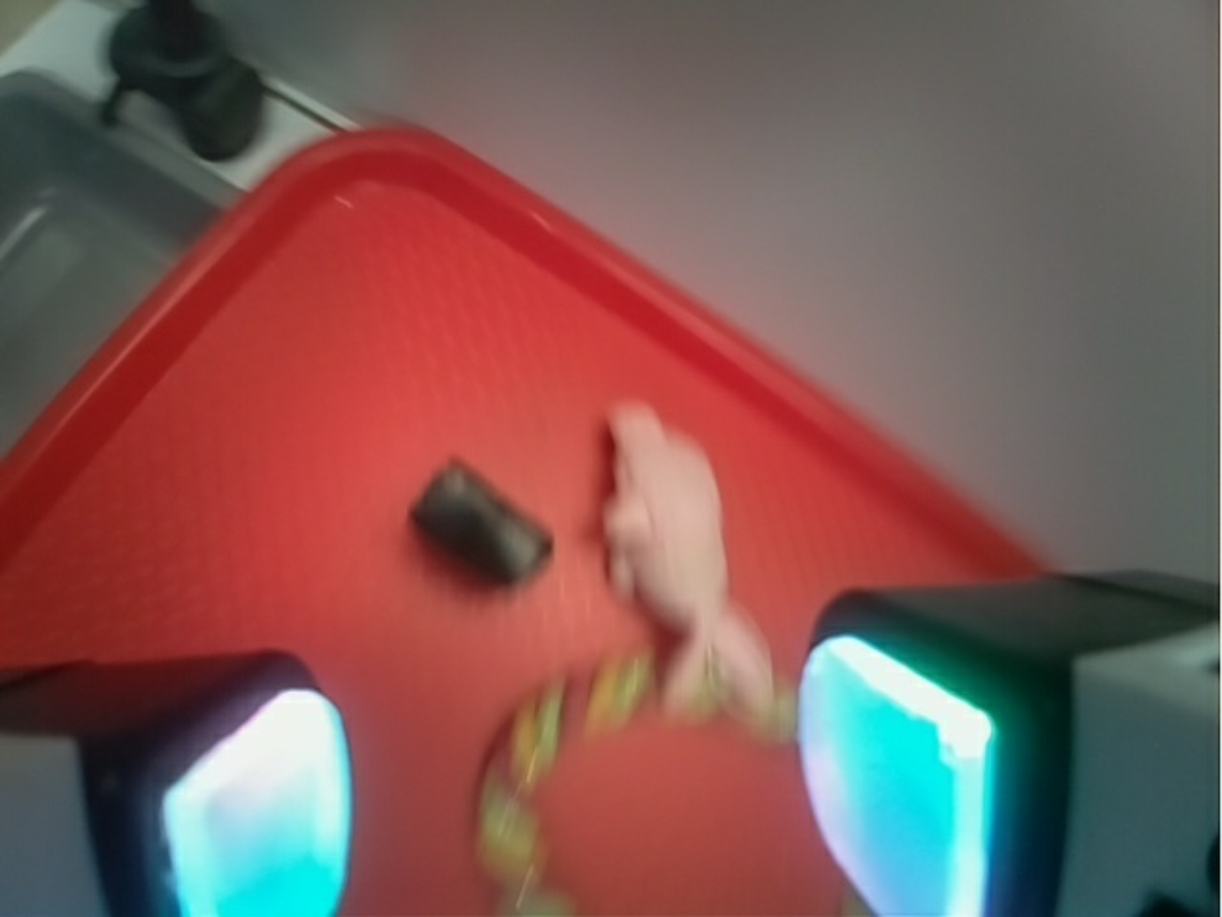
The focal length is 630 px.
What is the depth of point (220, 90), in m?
0.24
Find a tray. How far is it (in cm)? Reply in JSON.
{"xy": [392, 314], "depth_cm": 24.5}
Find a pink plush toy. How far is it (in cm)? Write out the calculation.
Position in the image: (663, 511)
Endpoints: (625, 405), (715, 699)
Size in pixels = √((715 - 625)² + (699 - 405)²) = 307 px
Physical size ≈ 11.4 cm
Distance = focal length · physical size / size in pixels = 630 · 11.4 / 307 = 23.4 cm
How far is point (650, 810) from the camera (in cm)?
21.9
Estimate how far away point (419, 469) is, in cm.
23.4
